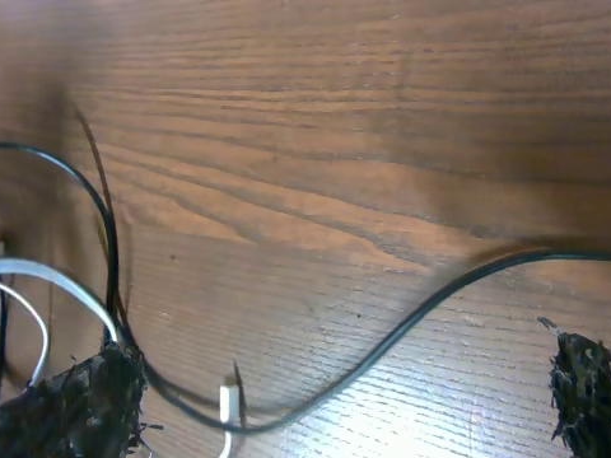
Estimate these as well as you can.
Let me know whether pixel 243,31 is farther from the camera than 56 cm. no
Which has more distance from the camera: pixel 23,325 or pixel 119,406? pixel 23,325
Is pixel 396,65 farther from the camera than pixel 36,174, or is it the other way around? pixel 36,174
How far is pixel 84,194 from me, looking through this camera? roughly 31.2 cm
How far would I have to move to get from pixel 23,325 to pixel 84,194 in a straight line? roughly 11.4 cm
